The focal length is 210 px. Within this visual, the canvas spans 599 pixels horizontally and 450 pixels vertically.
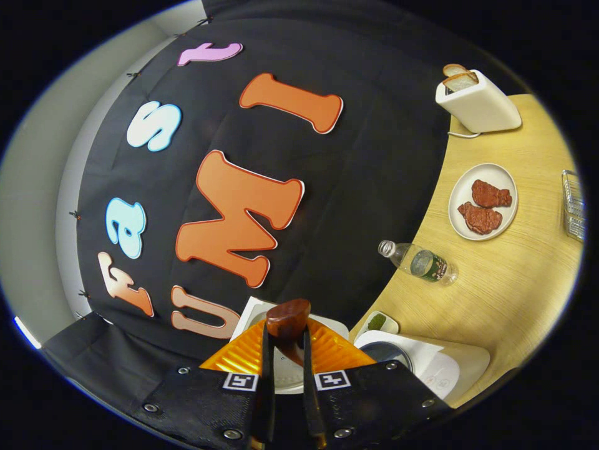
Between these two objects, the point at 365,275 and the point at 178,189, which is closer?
the point at 178,189

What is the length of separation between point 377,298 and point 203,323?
658 millimetres

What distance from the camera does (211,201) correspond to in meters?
0.499

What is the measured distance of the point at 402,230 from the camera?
586 millimetres

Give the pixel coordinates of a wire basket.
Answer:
[572,203]

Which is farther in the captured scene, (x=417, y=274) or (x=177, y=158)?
(x=177, y=158)

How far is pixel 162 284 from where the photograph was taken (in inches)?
22.14

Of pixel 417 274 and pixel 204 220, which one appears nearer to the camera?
pixel 417 274

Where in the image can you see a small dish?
(379, 322)

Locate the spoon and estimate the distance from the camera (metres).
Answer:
(288, 317), 0.108 metres

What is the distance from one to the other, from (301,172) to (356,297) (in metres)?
0.467

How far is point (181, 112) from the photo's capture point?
0.434m

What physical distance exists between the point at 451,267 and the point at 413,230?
0.258m

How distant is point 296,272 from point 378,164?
0.433m

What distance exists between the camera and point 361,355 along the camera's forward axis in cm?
8.2

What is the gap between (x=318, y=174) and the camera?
0.519 meters

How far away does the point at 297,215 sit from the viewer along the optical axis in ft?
1.750

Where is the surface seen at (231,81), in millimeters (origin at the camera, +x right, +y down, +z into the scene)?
(-190, -488, 421)

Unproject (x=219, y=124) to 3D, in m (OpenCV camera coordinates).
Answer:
(-0.214, -0.317, 0.456)

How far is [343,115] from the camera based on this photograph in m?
0.479

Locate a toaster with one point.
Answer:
(475, 103)
